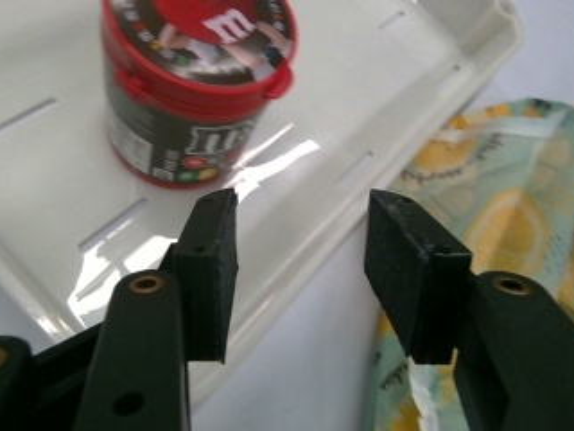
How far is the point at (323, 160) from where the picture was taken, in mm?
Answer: The camera is 214 mm from the point at (323, 160).
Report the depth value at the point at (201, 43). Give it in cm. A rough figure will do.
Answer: Somewhere near 12 cm.
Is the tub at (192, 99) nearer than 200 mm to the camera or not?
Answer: Yes.
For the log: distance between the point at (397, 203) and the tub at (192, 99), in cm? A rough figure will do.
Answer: That's roughly 7 cm.
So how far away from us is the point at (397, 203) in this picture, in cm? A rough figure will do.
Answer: It's about 10 cm away.
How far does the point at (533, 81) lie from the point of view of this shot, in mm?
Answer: Estimated at 311 mm.
